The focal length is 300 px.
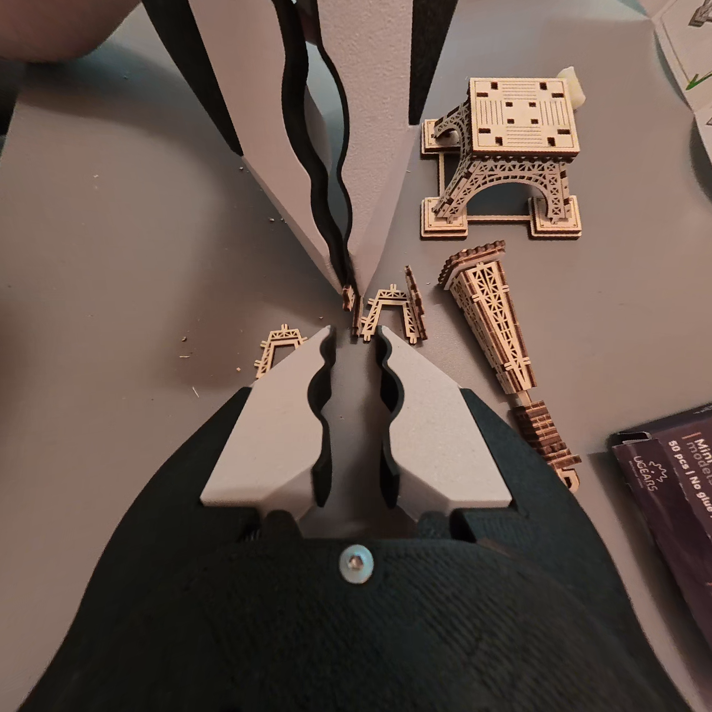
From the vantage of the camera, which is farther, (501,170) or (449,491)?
(501,170)

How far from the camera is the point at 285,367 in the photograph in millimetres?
103

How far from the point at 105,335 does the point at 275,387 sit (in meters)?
0.139

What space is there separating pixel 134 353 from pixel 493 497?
18.3 cm

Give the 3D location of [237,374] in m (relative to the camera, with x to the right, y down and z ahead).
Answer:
(-0.062, 0.010, 0.156)

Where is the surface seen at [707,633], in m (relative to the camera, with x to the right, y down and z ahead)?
(0.120, 0.095, 0.102)

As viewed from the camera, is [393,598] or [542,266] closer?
[393,598]

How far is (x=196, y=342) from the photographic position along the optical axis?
0.162 m

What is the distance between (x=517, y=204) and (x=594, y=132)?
70mm

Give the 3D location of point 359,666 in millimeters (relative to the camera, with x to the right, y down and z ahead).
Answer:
(0, 41, 40)

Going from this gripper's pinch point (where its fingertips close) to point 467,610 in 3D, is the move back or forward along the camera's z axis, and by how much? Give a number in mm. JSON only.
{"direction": "back", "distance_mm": 108}

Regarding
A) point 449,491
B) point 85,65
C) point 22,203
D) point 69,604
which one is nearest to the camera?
point 449,491

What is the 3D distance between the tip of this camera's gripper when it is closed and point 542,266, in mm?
105

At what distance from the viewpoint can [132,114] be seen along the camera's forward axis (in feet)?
0.709

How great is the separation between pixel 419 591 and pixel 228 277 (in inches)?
6.76

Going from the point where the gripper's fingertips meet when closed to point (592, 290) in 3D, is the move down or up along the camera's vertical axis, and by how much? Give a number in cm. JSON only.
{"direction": "up", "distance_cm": 1.9}

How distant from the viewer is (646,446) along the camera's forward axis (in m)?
0.116

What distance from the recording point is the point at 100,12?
7.46 inches

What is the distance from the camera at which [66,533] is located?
140 millimetres

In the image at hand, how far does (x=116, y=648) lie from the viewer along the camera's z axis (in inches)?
1.61

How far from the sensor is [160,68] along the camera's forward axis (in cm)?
22.8

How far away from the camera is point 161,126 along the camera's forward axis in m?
0.210

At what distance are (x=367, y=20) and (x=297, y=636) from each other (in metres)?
0.132

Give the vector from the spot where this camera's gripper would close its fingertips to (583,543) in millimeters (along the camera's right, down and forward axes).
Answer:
(43, 50, -97)

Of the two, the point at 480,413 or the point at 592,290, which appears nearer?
the point at 480,413

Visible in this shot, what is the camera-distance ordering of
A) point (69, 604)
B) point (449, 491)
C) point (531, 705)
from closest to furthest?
point (531, 705)
point (449, 491)
point (69, 604)

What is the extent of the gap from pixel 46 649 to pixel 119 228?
21.5cm
